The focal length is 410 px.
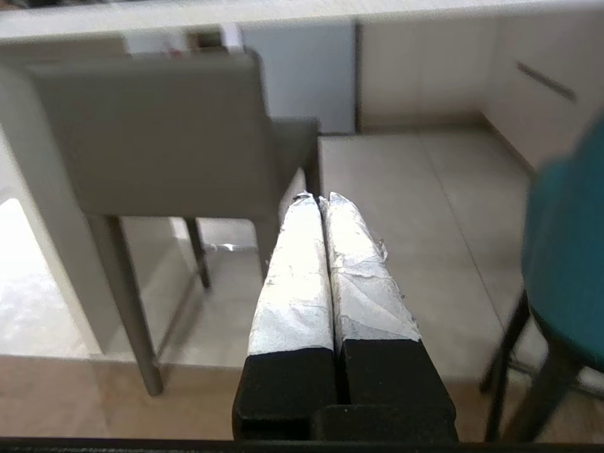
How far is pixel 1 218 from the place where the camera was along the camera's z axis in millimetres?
1874

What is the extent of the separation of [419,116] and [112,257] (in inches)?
87.13

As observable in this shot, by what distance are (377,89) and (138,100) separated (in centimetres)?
210.9

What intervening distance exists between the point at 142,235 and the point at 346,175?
107.5 cm

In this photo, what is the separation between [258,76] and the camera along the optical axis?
543 millimetres

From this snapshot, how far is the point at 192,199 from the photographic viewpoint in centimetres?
67.0

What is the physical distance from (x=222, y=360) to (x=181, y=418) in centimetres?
18.5

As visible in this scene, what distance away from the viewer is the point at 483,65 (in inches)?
92.56

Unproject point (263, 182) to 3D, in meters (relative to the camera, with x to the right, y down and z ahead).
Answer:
(-0.060, -0.068, 0.634)

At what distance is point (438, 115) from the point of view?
8.350ft

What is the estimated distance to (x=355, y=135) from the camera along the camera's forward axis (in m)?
2.516

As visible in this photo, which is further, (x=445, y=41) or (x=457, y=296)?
(x=445, y=41)

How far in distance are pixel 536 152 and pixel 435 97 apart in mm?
847

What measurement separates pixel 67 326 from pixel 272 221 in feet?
3.129

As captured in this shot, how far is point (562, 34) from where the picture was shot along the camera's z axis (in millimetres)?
1559

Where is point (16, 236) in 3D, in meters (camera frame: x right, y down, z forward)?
(-1.252, 0.043, 1.723)

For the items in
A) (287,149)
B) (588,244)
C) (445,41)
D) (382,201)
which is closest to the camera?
(588,244)

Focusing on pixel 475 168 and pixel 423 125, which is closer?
pixel 475 168

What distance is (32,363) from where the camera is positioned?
44.57 inches

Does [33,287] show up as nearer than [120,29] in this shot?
No

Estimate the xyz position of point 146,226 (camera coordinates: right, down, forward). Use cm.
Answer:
(-54.4, 0.2, 140.4)

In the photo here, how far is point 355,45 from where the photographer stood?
2.291m

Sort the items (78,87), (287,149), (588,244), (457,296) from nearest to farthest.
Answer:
(588,244), (78,87), (287,149), (457,296)
